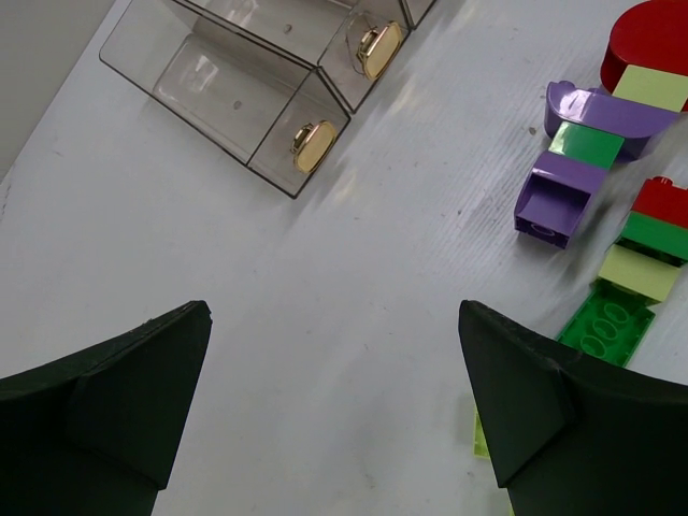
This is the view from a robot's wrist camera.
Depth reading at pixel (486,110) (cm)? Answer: 28.9 cm.
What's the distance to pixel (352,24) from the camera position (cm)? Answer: 27.0 cm.
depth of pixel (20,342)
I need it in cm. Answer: 42.6 cm.
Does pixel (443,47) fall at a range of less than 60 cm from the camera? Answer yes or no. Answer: Yes.
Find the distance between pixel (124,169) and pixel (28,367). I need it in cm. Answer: 21.8 cm.
